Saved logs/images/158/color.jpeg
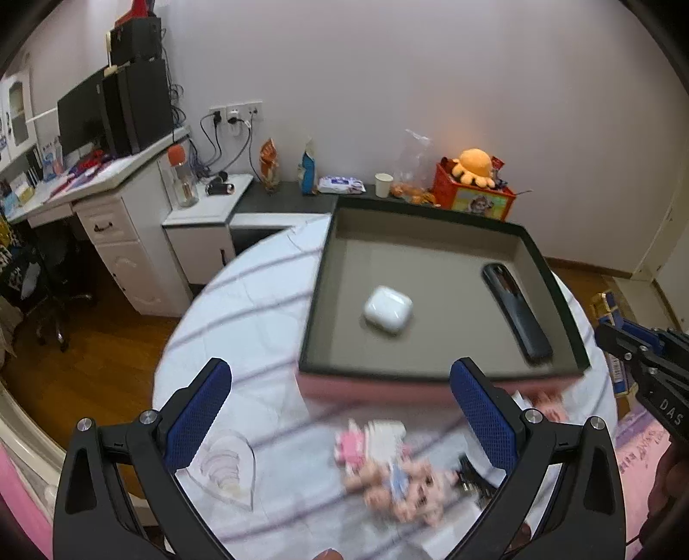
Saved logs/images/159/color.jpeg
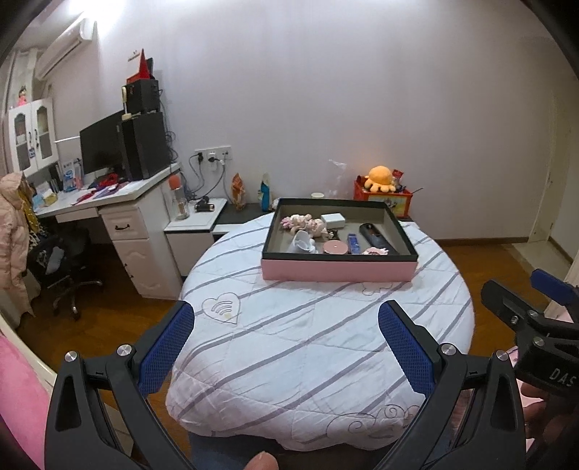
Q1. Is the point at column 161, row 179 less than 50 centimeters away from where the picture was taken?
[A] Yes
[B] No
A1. B

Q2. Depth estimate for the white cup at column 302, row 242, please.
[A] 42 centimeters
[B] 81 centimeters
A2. A

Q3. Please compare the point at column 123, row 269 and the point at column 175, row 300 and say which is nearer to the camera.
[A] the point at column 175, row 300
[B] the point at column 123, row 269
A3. A

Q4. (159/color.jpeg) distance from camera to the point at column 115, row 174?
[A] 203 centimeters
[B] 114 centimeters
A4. B

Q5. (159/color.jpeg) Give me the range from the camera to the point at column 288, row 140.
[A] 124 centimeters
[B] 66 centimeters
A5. A

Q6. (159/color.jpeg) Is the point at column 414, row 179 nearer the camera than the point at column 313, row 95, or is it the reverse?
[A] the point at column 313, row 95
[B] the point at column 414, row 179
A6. A

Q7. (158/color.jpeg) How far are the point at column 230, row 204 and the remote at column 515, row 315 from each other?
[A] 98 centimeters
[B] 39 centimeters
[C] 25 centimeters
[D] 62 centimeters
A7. A

